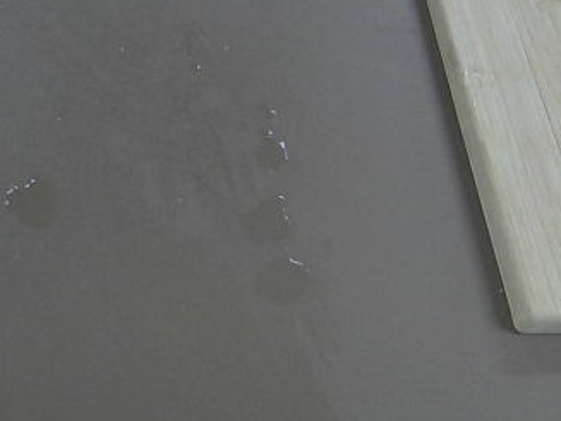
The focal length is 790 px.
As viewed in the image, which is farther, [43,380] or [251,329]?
[251,329]

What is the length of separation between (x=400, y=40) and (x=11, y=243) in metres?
0.247

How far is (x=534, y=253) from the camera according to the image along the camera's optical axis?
0.369 metres

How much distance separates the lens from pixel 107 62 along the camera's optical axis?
0.427 meters

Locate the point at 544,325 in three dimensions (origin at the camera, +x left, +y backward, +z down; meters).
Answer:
(-0.117, -0.353, 0.051)

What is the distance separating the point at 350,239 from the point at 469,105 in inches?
4.07

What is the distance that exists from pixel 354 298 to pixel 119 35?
20.0 centimetres

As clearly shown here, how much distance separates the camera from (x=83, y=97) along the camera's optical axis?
41.1cm

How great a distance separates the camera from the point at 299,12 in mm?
467

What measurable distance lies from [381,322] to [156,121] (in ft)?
0.506

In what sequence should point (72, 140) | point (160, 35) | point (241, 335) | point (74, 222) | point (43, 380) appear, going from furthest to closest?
point (160, 35) → point (72, 140) → point (74, 222) → point (241, 335) → point (43, 380)

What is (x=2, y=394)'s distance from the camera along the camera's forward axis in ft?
1.035

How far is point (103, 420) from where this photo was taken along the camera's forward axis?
0.315 meters

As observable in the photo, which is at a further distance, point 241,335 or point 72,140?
point 72,140

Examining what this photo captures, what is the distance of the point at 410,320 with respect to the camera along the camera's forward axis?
0.358 metres

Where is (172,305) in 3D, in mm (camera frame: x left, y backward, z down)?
(48, -348, 42)

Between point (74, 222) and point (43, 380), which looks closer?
point (43, 380)

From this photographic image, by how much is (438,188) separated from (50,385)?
0.690 feet

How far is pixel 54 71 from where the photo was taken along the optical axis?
41.9 centimetres

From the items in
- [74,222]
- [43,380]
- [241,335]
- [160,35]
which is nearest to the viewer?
[43,380]

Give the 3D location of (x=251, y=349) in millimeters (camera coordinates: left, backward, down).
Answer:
(13, -340, 60)

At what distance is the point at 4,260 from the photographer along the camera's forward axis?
0.351m

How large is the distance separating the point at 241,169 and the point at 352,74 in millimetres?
94
